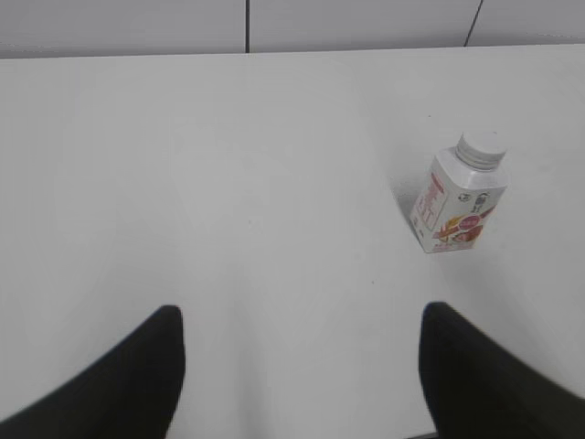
**Question:** the depth at the cap? Use millimetres. Reply in plain English. (Use "N/A" if it's out of view.)
**Answer:** 382 millimetres or so.

**Question:** what's the gap in depth from pixel (x=466, y=405) to pixel (x=286, y=358)
Use millimetres. Reply in plain English.
**Answer:** 277 millimetres behind.

**Question:** What is the depth value of the bottle? Use millimetres. Reply in plain English. (Use "N/A" if it's out of view.)
**Answer:** 406 millimetres from the camera.

